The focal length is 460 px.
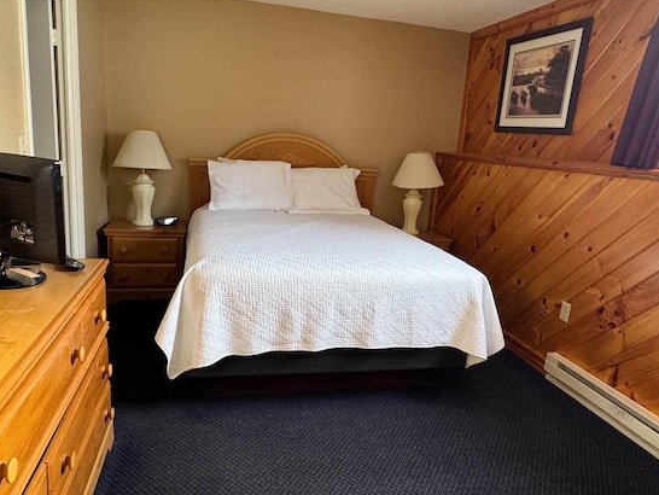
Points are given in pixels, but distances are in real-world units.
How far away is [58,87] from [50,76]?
0.21 feet

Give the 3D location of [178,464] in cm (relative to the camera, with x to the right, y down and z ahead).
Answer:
(-59, 84, 178)

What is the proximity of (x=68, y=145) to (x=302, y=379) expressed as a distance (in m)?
1.86

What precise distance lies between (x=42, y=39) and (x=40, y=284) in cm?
176

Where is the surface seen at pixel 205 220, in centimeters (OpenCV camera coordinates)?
(-80, -18, 294)

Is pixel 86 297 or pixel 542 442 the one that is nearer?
pixel 86 297

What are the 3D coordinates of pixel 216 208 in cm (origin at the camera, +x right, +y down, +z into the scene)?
(-82, -29, 333)

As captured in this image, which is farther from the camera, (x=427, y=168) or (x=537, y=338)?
(x=427, y=168)

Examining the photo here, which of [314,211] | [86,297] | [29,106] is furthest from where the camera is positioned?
[314,211]

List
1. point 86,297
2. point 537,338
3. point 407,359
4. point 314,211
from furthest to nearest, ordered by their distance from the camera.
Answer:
point 314,211 → point 537,338 → point 407,359 → point 86,297

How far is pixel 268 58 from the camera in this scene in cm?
358

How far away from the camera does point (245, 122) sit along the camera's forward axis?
365cm

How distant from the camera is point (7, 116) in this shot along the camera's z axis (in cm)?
166

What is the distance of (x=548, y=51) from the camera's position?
2.98m

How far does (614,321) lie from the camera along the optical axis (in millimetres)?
2341

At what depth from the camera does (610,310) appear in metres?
2.37

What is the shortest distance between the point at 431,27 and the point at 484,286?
2.56 meters

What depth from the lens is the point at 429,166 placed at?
12.1 ft

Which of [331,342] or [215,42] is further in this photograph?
[215,42]

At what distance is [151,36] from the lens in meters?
3.34

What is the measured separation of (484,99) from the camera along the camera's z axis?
3734mm

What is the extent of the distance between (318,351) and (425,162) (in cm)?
212

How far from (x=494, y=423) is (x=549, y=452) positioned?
265 millimetres
